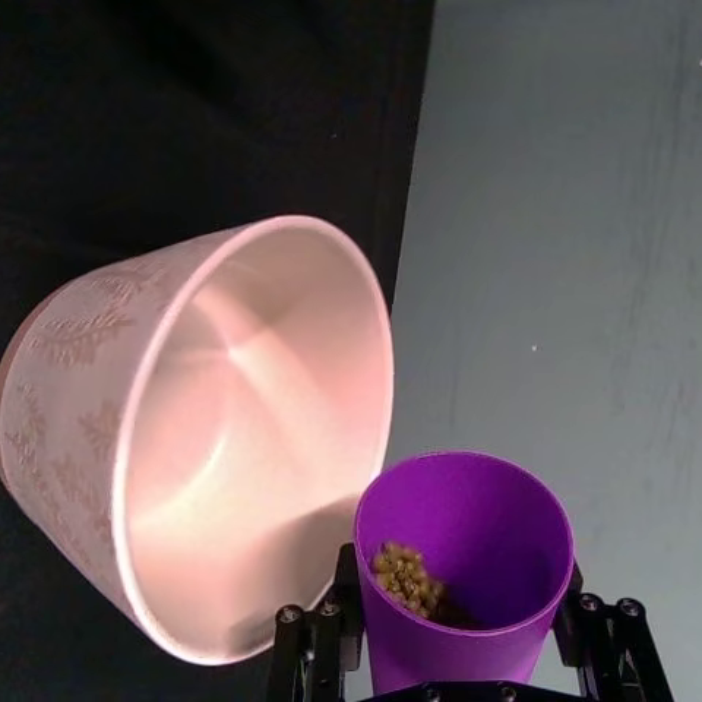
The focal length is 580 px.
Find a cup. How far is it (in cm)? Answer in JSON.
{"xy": [489, 527], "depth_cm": 15.6}
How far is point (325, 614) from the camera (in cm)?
13.3
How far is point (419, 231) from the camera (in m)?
0.710
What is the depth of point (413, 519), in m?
0.157
